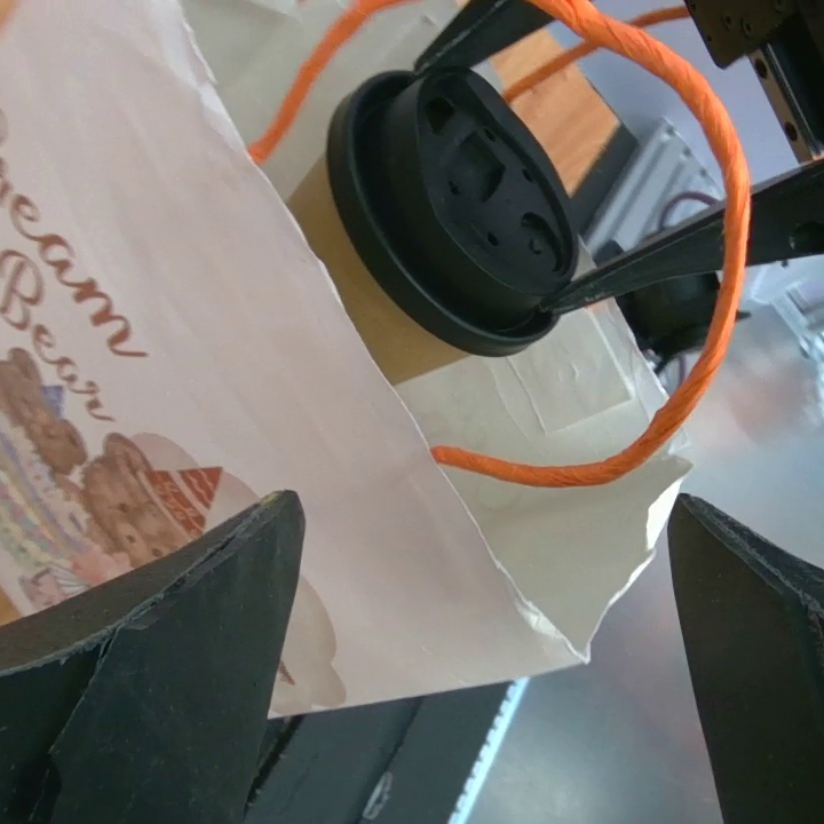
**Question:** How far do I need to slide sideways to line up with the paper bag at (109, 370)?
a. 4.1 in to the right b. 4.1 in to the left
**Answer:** b

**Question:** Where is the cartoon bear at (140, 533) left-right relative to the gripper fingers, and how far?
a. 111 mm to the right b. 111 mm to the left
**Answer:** b

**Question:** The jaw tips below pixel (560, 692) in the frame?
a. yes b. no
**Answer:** b

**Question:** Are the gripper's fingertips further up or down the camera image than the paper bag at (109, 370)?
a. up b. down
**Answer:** b

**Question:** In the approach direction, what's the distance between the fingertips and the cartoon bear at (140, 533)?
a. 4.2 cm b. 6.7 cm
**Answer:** a

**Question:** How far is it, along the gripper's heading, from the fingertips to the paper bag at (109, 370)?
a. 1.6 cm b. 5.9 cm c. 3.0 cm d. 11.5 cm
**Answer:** b

